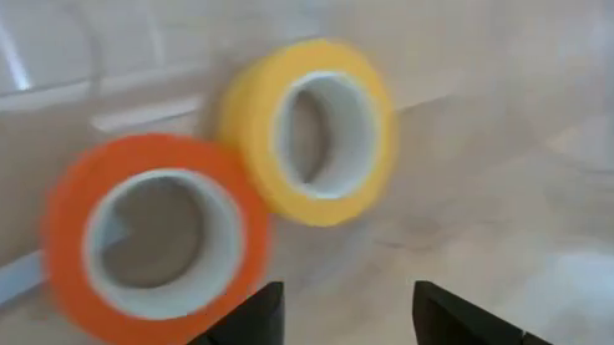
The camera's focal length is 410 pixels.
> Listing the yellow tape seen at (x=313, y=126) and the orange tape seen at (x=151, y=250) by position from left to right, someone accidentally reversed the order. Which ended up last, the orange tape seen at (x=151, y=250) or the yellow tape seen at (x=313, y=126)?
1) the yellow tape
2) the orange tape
2
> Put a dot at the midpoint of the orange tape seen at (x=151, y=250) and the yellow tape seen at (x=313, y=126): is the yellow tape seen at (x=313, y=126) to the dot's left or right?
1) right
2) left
1
